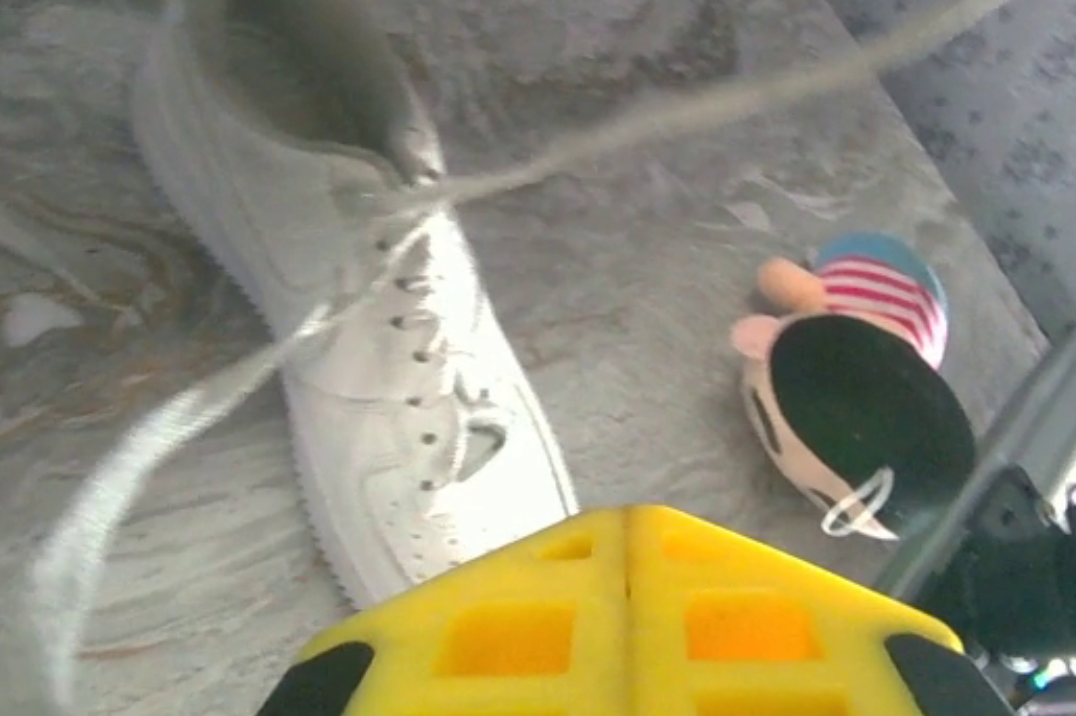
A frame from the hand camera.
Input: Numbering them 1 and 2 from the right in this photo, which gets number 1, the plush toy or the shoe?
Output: the plush toy
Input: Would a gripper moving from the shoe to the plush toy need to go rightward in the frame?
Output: yes
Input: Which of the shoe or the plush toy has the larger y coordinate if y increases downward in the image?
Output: the plush toy
